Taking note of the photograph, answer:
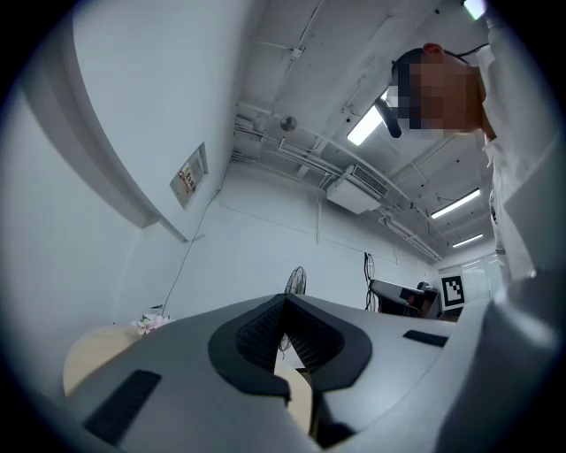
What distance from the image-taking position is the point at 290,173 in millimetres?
2479

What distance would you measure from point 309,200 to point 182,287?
2.448 metres

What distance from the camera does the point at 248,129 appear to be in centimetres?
166.0

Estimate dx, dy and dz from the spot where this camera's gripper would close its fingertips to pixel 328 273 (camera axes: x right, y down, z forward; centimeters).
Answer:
(73.3, 71.7, 198.0)

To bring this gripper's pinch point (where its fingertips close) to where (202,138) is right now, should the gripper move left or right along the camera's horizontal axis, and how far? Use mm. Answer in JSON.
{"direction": "left", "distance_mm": 747}

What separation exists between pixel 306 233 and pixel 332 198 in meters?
0.870

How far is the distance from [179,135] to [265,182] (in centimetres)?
169.3

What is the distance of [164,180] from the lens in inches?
27.62

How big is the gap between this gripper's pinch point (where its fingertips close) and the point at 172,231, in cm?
147.8

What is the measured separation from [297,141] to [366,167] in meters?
1.455

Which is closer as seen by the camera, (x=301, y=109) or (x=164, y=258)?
(x=164, y=258)

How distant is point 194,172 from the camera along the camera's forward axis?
1161 mm

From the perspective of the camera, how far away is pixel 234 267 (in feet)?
5.401

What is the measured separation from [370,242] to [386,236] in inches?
32.46

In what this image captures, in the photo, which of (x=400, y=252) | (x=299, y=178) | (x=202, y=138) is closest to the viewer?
(x=202, y=138)

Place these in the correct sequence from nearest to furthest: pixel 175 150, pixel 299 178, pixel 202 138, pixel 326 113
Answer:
pixel 175 150 → pixel 202 138 → pixel 326 113 → pixel 299 178

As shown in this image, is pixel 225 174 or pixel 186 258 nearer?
pixel 186 258

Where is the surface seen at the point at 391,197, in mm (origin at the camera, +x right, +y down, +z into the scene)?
(2757, -766, 2847)

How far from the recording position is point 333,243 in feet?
7.714

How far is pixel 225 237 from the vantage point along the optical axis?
1741 millimetres

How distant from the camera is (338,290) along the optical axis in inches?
80.14

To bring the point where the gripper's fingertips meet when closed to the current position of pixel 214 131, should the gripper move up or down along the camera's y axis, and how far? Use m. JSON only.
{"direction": "up", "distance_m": 1.060}

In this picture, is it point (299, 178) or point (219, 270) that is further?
point (299, 178)

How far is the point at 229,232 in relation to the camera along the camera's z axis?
1.787m

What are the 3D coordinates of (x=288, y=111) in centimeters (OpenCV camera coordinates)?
(6.7, -158.1, 148.7)

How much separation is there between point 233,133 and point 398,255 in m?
4.747

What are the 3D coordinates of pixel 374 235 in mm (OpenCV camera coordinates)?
(2211, 202, 2893)
